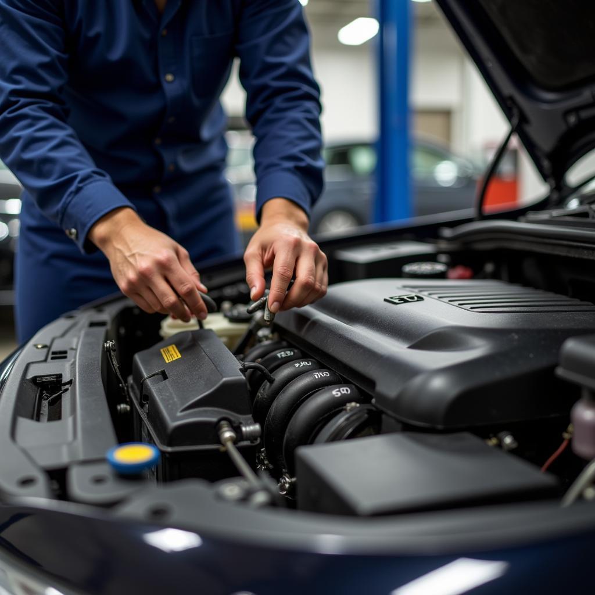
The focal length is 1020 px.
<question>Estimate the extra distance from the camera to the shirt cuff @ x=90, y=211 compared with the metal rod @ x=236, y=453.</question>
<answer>About 15.1 in.</answer>
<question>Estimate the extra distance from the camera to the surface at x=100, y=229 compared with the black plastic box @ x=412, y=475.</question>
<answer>About 18.7 in.</answer>
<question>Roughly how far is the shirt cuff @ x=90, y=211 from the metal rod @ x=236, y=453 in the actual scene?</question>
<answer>About 21.2 in.</answer>
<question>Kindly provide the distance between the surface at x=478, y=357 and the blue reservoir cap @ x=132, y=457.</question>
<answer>About 15.6 in.</answer>
